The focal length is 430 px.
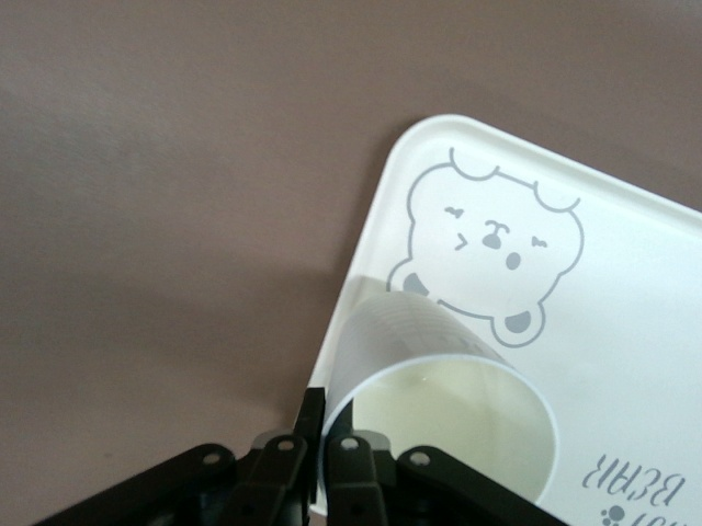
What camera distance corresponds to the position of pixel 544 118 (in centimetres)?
22.3

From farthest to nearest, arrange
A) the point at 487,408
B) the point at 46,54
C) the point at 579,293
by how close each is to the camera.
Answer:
1. the point at 579,293
2. the point at 46,54
3. the point at 487,408

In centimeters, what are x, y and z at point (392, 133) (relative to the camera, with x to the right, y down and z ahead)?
(1.9, -6.9, 21.6)

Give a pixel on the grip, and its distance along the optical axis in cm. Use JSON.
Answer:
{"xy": [312, 424], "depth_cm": 13.3}

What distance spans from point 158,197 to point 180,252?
0.029 meters

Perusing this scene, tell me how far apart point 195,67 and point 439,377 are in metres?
0.186

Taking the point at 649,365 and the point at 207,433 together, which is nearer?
the point at 207,433

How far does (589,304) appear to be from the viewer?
237mm

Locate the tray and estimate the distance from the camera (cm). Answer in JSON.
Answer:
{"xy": [636, 285], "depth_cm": 23.8}

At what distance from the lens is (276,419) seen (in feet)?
0.756

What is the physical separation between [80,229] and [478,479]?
0.208 m

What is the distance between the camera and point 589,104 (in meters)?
0.224

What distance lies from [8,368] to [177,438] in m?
0.091

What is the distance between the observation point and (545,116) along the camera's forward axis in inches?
8.77

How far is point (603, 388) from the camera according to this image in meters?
0.247

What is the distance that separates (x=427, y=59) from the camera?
21.3cm

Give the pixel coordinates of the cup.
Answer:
[439, 362]

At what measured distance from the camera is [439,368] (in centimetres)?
19.4

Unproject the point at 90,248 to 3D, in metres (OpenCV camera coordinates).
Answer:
(-0.131, -0.010, 0.209)

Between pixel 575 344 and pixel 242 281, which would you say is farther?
pixel 575 344
